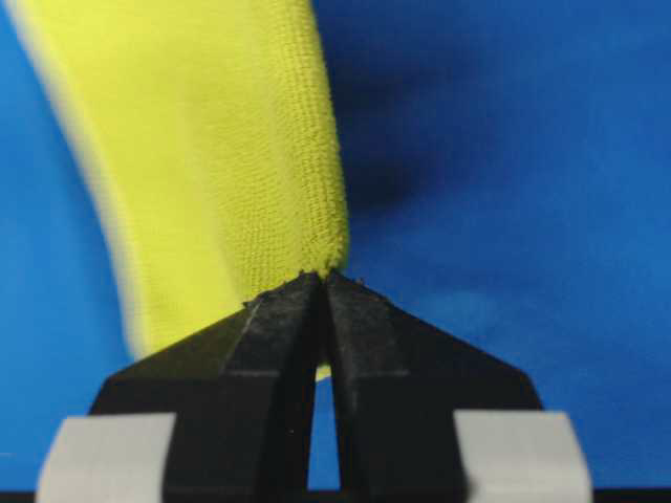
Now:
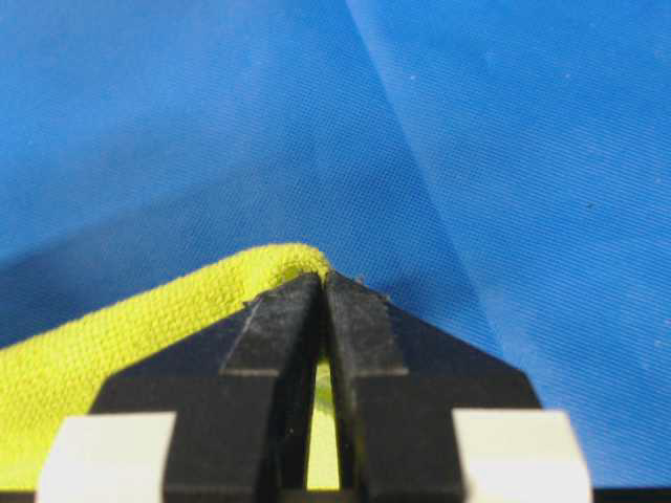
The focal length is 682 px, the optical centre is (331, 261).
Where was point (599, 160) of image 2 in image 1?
out of view
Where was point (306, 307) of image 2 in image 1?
on the gripper
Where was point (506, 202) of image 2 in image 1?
out of view
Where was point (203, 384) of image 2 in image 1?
on the gripper
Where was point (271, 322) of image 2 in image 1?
on the gripper
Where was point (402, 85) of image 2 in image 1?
out of view
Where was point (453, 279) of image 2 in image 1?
out of view
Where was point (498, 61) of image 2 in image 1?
out of view
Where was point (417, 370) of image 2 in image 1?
on the gripper
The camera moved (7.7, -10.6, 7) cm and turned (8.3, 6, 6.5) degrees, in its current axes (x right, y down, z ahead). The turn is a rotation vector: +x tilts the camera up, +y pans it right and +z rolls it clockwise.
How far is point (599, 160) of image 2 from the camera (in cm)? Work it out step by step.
In image 1: out of view, so can't triangulate
Estimated depth ≈ 23.8 cm
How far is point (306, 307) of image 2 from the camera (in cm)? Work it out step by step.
In image 1: it moves with the camera, so can't triangulate
Estimated depth ≈ 12.1 cm
